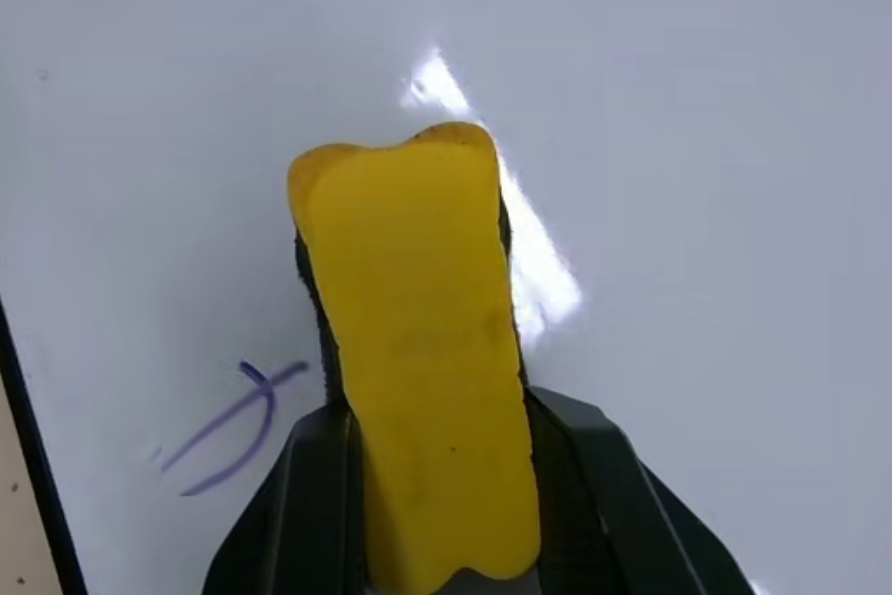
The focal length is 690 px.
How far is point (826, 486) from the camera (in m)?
0.108
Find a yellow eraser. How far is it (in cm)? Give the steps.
Location: (396, 222)
Opposite edges: (387, 148), (465, 566)
Span in the image = sqrt((465 - 387)**2 + (566 - 148)**2) = 425 px
True span ~ 5.6 cm
Depth = focal length * true span / span in the image = 690 * 5.6 / 425 = 9.1 cm
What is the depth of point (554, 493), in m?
0.082
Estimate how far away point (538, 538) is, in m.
0.088
